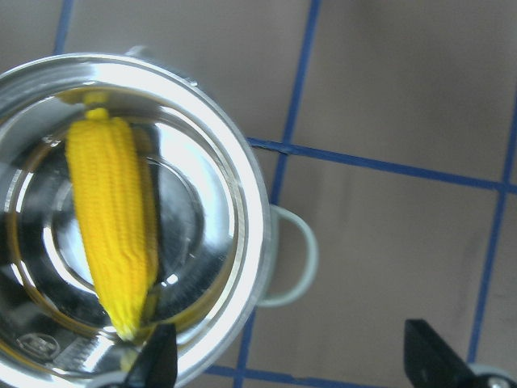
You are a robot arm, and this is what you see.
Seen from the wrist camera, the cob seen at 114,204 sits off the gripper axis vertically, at 3.7 cm up.
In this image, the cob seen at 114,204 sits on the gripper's left.
